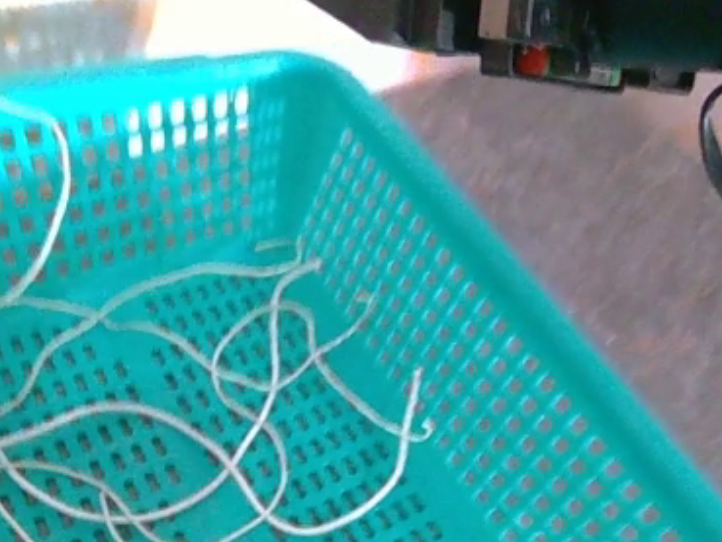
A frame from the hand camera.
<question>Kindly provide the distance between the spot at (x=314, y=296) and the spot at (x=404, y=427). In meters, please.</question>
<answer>Looks like 0.099 meters.</answer>
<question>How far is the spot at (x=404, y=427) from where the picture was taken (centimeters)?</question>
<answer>It's 34.2 centimeters away.</answer>
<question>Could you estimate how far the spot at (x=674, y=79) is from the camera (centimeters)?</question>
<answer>The spot at (x=674, y=79) sits about 18.7 centimeters away.</answer>
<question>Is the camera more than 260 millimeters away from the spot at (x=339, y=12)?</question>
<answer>No</answer>
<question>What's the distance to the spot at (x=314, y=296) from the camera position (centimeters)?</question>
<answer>Around 41.1 centimeters.</answer>
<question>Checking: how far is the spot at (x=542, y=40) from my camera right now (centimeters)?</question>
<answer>Looks like 15.8 centimeters.</answer>
